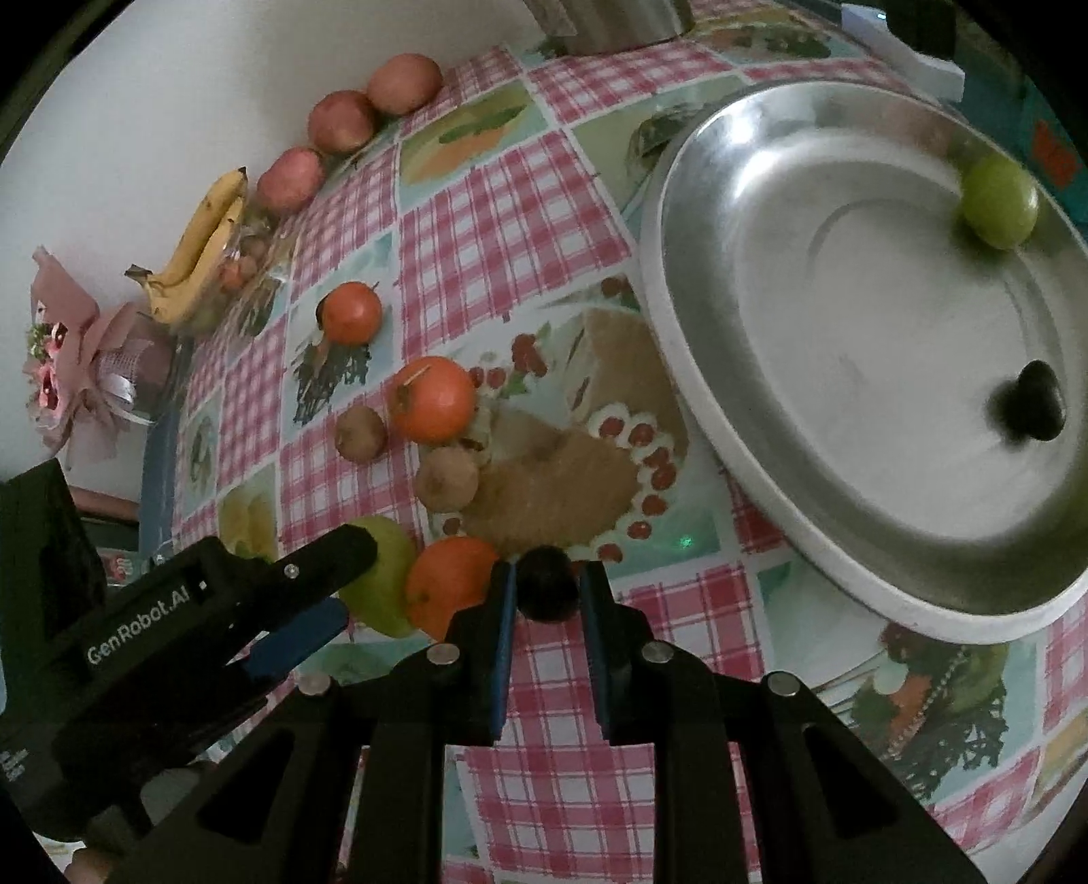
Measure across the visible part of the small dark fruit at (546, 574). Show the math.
True size ≈ 2.6 cm
Edge pixels: (546, 545), (547, 623)
Apparent size = √((547 - 546)² + (623 - 545)²) = 78 px
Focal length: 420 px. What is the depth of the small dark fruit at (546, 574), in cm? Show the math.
Distance = focal length · true size / apparent size = 420 · 2.6 / 78 = 14.0 cm
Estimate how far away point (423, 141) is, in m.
0.247
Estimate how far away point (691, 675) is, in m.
0.070
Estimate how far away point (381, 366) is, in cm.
20.7
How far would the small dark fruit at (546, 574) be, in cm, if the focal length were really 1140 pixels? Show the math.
Distance = focal length · true size / apparent size = 1140 · 2.6 / 78 = 38.0 cm
